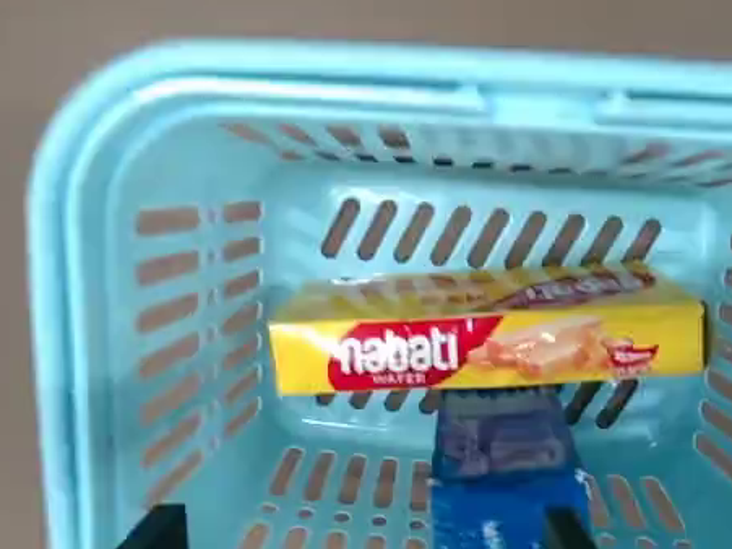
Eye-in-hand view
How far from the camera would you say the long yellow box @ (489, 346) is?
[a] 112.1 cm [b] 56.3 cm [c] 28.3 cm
c

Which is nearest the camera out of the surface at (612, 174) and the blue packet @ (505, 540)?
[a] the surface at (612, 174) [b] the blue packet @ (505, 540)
b

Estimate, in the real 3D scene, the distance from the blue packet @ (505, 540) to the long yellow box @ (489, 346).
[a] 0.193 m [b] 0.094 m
b

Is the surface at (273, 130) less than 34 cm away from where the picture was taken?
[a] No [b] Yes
b

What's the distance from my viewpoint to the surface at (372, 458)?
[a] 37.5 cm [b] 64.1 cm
a

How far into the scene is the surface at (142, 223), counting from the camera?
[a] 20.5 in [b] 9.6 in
b

